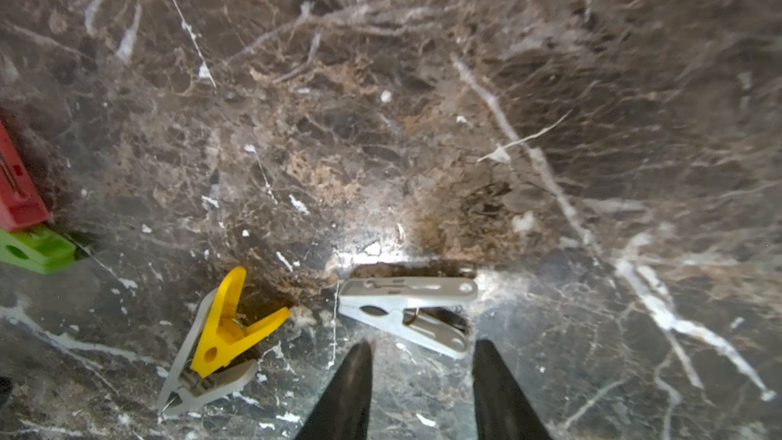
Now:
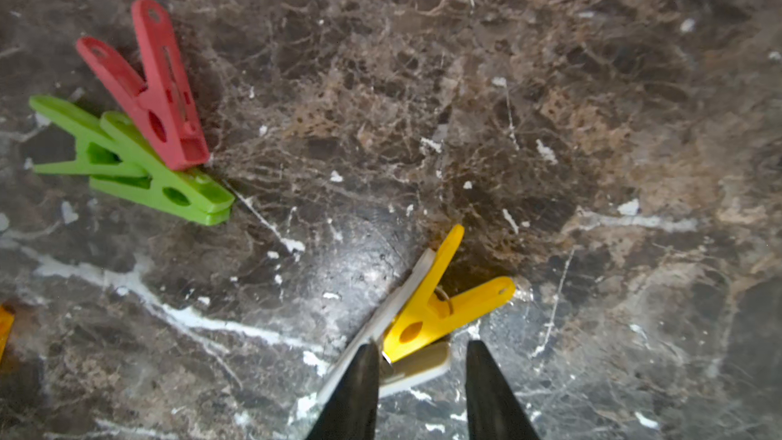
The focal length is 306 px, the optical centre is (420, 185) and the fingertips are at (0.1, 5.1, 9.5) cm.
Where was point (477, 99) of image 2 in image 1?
[236, 163]
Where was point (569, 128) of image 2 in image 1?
[312, 185]
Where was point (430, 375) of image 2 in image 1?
[240, 386]
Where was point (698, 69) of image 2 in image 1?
[402, 132]
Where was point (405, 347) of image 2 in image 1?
[210, 366]
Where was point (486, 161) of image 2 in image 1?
[255, 214]
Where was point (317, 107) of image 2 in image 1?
[119, 173]
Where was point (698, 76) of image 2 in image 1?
[403, 139]
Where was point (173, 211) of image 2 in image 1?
[17, 263]
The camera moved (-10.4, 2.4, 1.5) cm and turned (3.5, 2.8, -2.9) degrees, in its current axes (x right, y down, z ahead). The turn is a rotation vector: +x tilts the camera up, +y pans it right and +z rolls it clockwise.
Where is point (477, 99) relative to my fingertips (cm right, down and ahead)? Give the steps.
Same point in image 1: (236, 163)
Lens distortion: small
Without the rotation = (236, 163) rotated by (-3.5, -2.8, 2.9) degrees = (217, 171)
Disparity in x = 217 - 477 = -260 px
Pixels from centre = 217 - 420 = -203 px
Depth = (focal length * move right - pixels from centre * move ahead) / disparity = (306 * (-10.4) - (-203) * 1.5) / (-260) = (-3182.4 - (-304.5)) / (-260) = -2877.9 / (-260) = 11.1 cm
Right of the camera: about 2.1 cm
Down from the camera: about -2.9 cm
Offset = (right, down, depth) - fingertips = (2.1, -2.9, 11.1) - (0.1, 5.1, 9.5) = (2.0, -8.0, 1.6) cm
Between the fingers? no
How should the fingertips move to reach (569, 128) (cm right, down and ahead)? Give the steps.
Same point in image 1: (312, 185)
Lens distortion: small
Without the rotation = (312, 185) rotated by (-3.5, -2.8, 2.9) degrees = (294, 198)
Disparity in x = 294 - 569 = -275 px
Pixels from centre = 294 - 420 = -126 px
Depth = (focal length * move right - pixels from centre * move ahead) / disparity = (306 * (-10.4) - (-126) * 1.5) / (-275) = (-3182.4 - (-189)) / (-275) = -2993.4 / (-275) = 10.9 cm
Right of the camera = (x - centre x) * depth / focal length = (569 - 420) * 10.9 / 306 = 5.3 cm
Down from the camera = (y - centre y) * depth / focal length = (128 - 185) * 10.9 / 306 = -2.0 cm
Offset = (right, down, depth) - fingertips = (5.3, -2.0, 10.9) - (0.1, 5.1, 9.5) = (5.2, -7.1, 1.4) cm
Between the fingers? no
